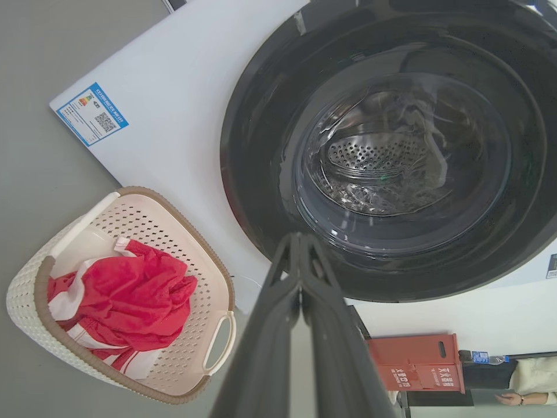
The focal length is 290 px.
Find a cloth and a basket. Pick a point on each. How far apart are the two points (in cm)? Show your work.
Cloth: at (119, 301), depth ≈ 44.7 cm
Basket: at (134, 213), depth ≈ 46.7 cm
Gap across the image ≈ 13.9 cm
Depth gap = 46.7 − 44.7 = 2.0 cm
Straight-line distance = √(gap across the image² + depth gap²) = √(13.9² + 2.0²) = 14.0 cm
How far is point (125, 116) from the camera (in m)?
0.431
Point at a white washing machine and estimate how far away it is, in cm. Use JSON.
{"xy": [266, 111], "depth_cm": 36.2}
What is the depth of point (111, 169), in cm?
50.6
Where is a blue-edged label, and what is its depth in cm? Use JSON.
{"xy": [91, 115], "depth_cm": 43.9}
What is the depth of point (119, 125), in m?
0.442
